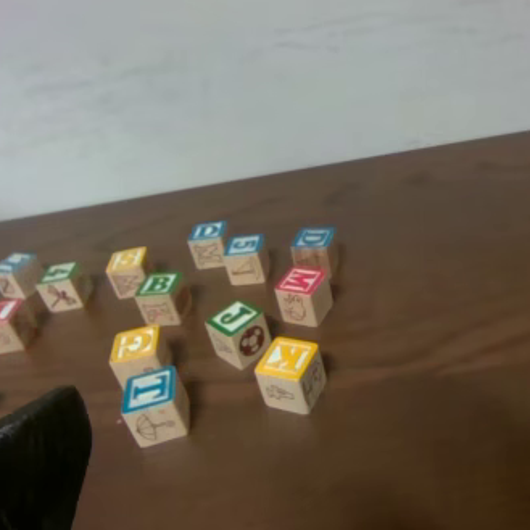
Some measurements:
Input: How broad is the block at x=290, y=368 (cm)?
Output: 4.3
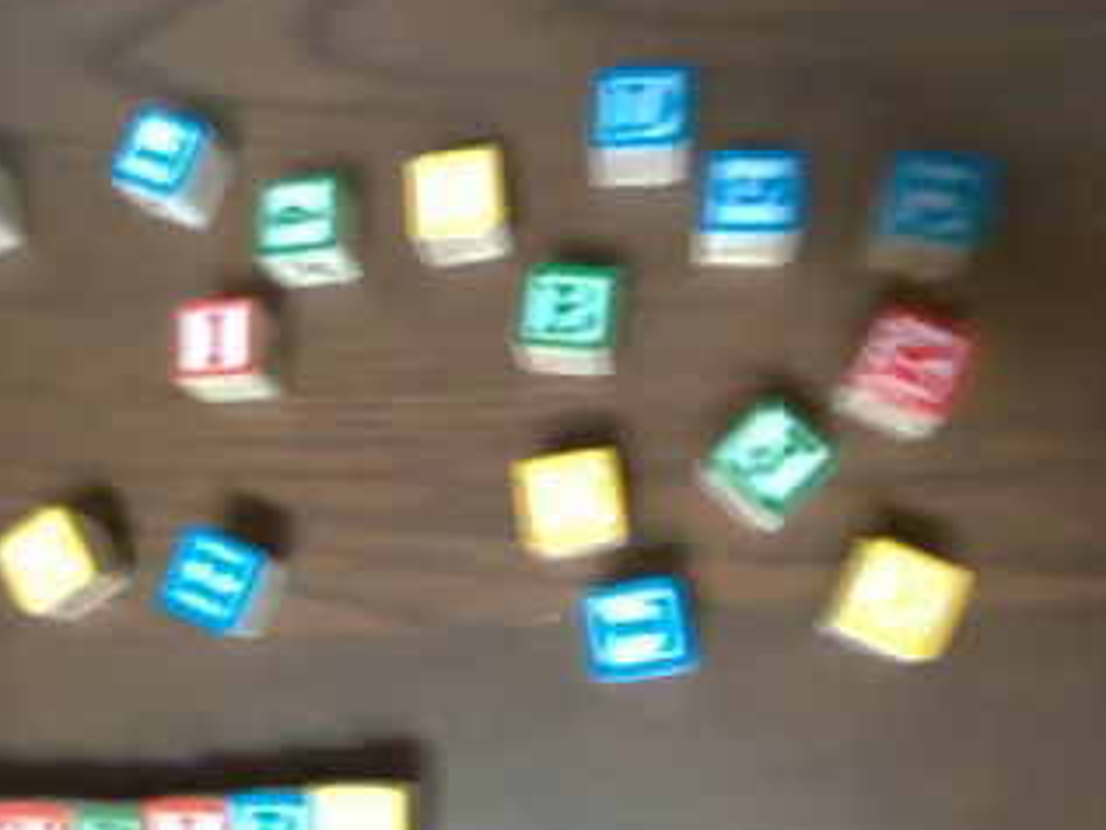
Input: How broad is the yellow-faced cube at x=568, y=488 (cm)?
Output: 3.5
